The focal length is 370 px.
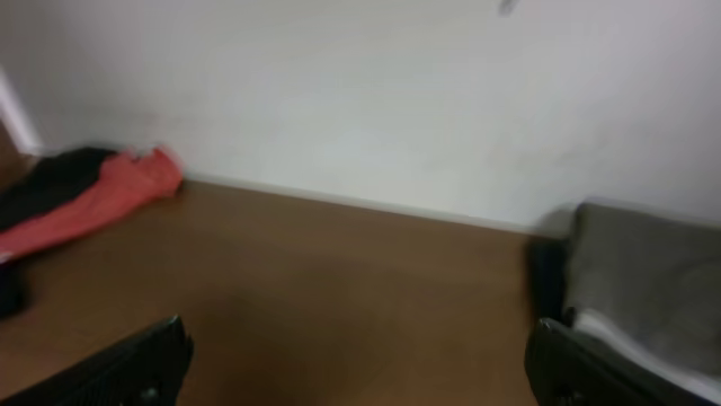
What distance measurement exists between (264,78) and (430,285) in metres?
0.43

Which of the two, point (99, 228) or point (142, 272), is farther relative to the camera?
point (99, 228)

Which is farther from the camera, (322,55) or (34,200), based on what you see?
(34,200)

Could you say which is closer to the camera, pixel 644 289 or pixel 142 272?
pixel 644 289

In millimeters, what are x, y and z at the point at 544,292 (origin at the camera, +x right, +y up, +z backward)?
(234, -113, -453)

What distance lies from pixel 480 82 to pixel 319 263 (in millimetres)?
347

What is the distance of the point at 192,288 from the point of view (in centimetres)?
49.9

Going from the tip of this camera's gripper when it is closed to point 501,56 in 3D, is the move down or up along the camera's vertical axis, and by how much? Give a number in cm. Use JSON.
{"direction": "up", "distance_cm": 22.9}

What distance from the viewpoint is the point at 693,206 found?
510 mm

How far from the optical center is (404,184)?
0.64 metres

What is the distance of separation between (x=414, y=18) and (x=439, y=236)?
1.068 ft

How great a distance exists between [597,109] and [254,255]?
0.53 m

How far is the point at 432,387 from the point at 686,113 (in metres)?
0.46

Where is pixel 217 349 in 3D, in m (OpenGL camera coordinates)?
(-0.160, -0.169, -0.418)

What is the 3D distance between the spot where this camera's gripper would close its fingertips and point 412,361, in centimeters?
34.2

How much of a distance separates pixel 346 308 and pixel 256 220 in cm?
25.7

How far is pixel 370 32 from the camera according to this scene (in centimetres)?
52.3

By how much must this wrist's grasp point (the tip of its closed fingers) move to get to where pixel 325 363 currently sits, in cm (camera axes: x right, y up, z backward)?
(-3.5, -14.3, -30.6)

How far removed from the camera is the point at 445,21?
1.596 feet

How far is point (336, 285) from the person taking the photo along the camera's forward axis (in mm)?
501

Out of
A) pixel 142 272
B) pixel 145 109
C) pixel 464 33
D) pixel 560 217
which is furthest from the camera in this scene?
pixel 145 109

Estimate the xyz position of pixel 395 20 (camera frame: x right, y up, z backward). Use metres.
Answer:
(0.054, 0.251, -0.505)

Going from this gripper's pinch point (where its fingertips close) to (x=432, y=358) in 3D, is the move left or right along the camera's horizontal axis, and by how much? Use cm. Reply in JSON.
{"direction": "right", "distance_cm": 8.3}

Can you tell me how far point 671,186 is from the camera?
19.87 inches

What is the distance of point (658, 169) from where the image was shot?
1.638 ft

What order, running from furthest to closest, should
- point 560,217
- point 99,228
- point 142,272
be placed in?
1. point 99,228
2. point 560,217
3. point 142,272

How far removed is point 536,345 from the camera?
0.09m
